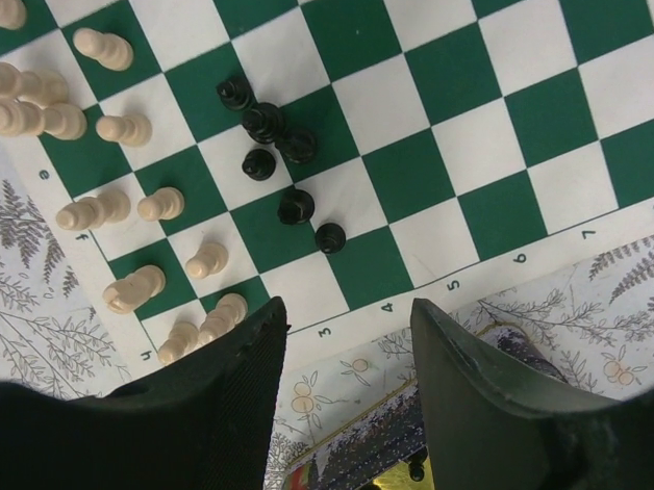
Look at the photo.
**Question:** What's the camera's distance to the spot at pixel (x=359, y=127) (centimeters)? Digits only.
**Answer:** 22.1

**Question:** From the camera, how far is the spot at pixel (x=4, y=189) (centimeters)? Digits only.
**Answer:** 24.5

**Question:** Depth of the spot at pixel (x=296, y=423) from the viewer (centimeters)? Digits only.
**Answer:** 26.4

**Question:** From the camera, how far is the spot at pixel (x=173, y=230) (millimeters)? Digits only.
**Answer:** 242

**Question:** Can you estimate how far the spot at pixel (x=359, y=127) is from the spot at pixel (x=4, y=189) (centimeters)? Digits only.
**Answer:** 19.0

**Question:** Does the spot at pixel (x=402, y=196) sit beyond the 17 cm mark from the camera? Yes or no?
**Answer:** yes

